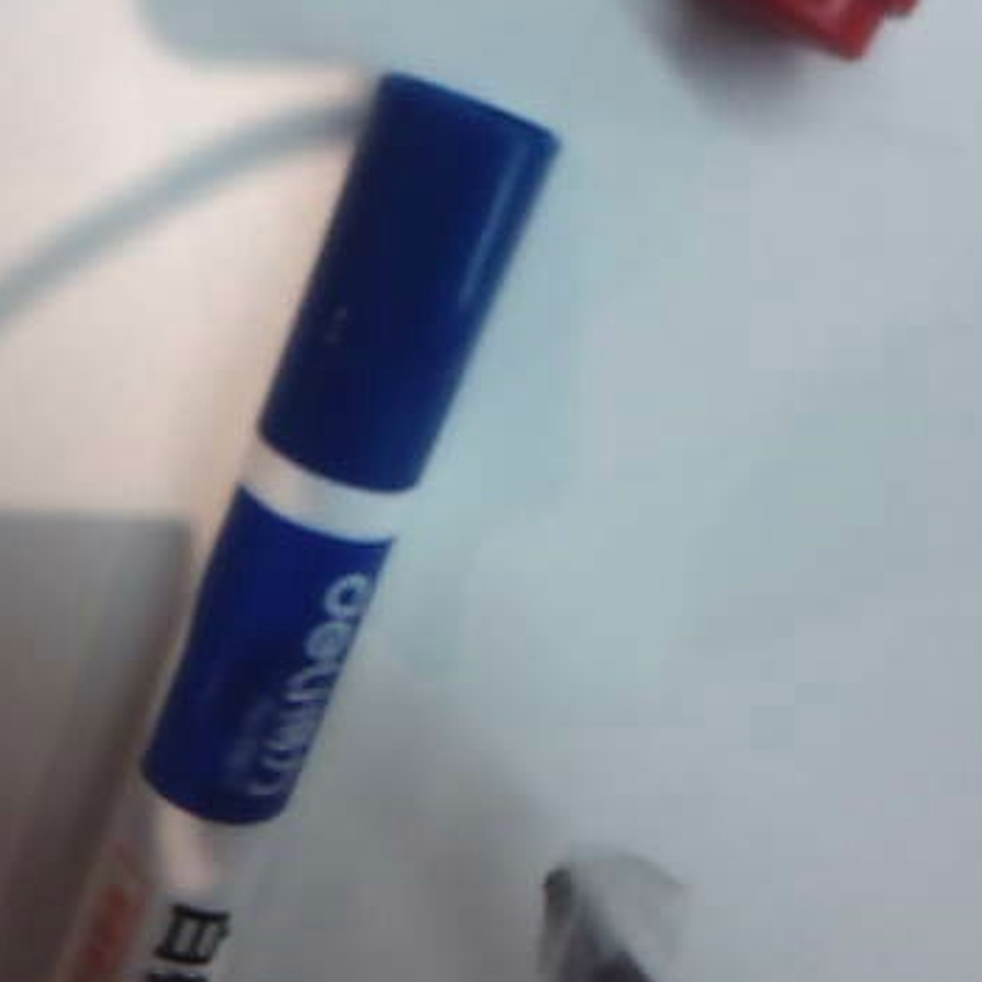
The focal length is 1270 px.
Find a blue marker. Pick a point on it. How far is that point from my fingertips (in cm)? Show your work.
Where the fingertips would meet: at (244, 883), depth ≈ 9.6 cm
Blue marker: at (449, 169), depth ≈ 9.5 cm
Forward = object depth - fingertip depth = 9.5 - 9.6 = -0.1 cm
Right of the fingertips ≈ 1.5 cm
Down from the fingertips ≈ -5.4 cm
Total distance = sqrt(forward^2 + right^2 + down^2) = sqrt((-0.1)^2 + 1.5^2 + (-5.4)^2) = 5.6 cm
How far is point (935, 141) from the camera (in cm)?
10.3
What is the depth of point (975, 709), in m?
0.12
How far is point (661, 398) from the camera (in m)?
0.11
